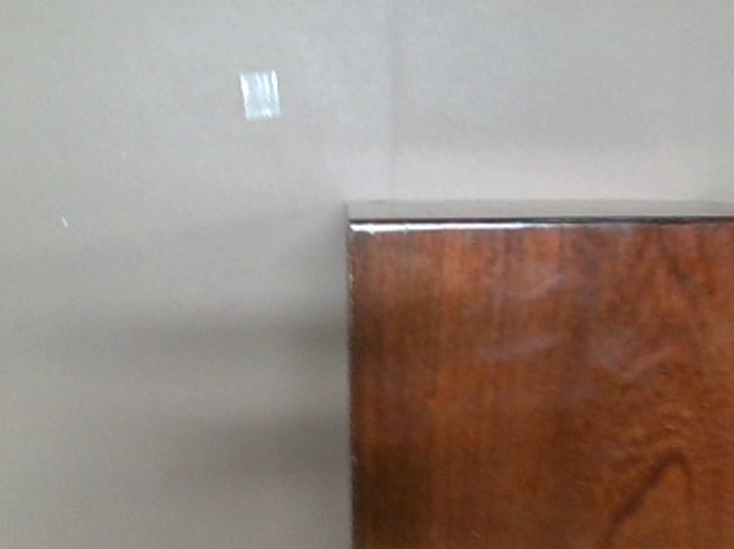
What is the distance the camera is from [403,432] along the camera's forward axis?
13.65 inches

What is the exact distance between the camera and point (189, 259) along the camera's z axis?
0.540 meters

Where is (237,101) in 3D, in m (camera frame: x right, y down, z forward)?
(-0.090, -0.120, 0.528)

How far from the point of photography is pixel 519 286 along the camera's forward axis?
0.341m

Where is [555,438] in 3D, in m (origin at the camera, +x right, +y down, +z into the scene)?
(0.090, 0.078, 0.351)

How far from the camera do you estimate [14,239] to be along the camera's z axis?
1.746 ft

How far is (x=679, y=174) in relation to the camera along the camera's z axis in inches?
21.68

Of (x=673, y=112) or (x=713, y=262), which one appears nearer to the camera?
(x=713, y=262)

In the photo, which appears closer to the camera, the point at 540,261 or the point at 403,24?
the point at 540,261

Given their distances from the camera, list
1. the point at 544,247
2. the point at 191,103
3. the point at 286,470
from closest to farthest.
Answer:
the point at 544,247 → the point at 191,103 → the point at 286,470

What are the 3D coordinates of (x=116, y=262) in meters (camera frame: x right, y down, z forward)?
(-0.180, -0.008, 0.538)

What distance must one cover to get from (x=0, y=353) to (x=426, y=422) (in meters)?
0.355

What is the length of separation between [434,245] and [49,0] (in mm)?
348

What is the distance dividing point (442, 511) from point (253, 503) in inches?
10.00

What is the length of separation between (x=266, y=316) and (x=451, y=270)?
0.789 feet

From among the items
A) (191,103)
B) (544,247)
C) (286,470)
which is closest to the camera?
(544,247)

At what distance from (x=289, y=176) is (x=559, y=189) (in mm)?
196

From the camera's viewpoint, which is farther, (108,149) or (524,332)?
(108,149)

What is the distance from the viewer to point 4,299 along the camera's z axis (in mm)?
537

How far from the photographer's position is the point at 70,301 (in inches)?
21.25

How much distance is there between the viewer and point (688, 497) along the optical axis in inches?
14.11

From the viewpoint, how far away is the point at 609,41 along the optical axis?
53.6cm

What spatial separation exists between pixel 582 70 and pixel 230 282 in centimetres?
29.4
